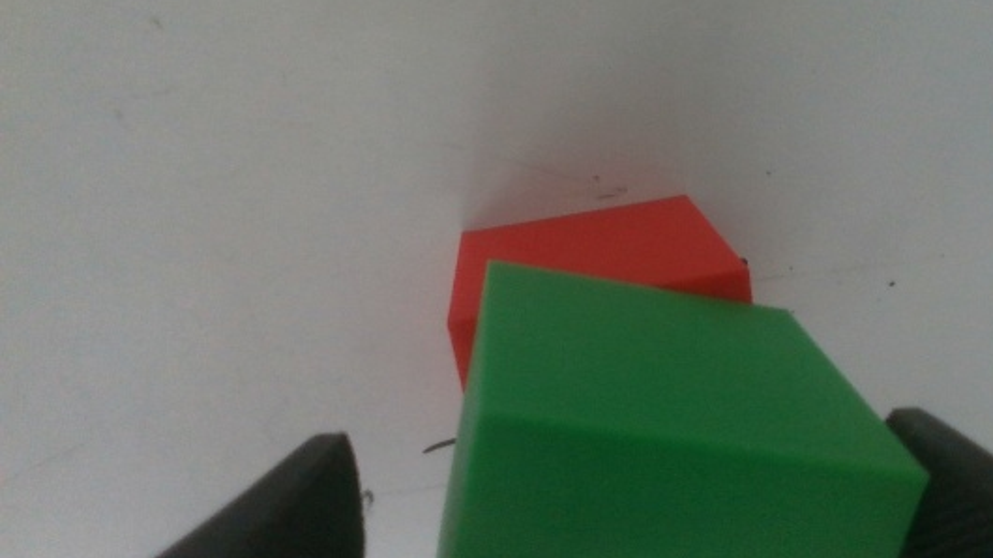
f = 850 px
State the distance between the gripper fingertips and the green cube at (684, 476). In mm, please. 26 millimetres
